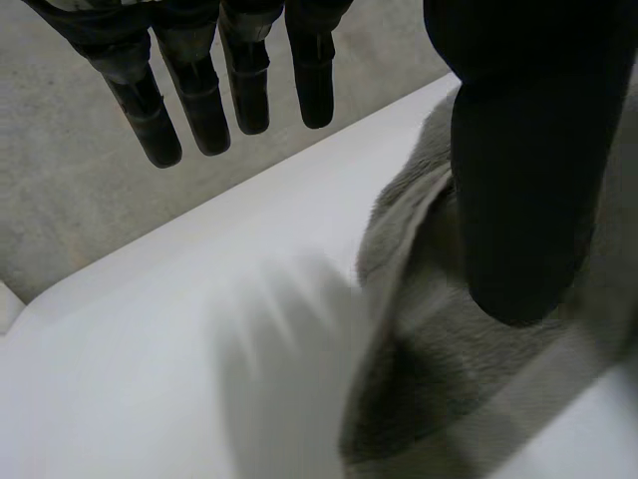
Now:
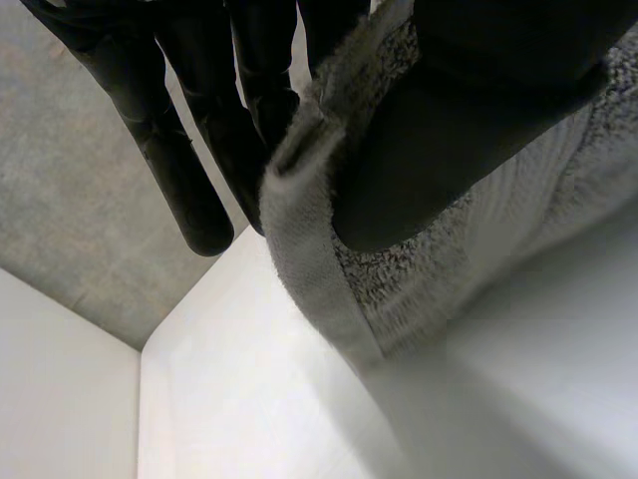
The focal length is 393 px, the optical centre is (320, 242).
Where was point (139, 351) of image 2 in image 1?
[24, 303]
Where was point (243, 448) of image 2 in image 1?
out of view
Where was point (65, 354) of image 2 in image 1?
out of view
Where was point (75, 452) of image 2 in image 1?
out of view
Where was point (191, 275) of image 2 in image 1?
[131, 229]
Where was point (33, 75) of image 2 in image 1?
out of view
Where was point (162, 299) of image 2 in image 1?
[82, 247]
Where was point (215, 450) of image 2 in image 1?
out of view
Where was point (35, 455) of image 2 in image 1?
out of view
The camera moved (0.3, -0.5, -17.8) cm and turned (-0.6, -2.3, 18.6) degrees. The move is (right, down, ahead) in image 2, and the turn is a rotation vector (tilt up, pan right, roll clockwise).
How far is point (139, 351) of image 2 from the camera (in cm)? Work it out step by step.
Match in image 1: (24, 303)
Lens distortion: small
Without the rotation = (24, 303) rotated by (0.6, 2.3, -18.6) degrees = (81, 383)
Disparity in x = 81 - 139 = -58 px
Pixels from centre = 81 - 320 = -239 px
Depth = (focal length * move right - pixels from centre * move ahead) / disparity = (393 * 0.3 - (-239) * (-17.8)) / (-58) = (117.9 - 4254.2) / (-58) = -4136.3 / (-58) = 71.3 cm
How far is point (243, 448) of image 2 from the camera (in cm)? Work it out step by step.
Match in image 1: out of view, so can't triangulate
Depth: about 33.9 cm
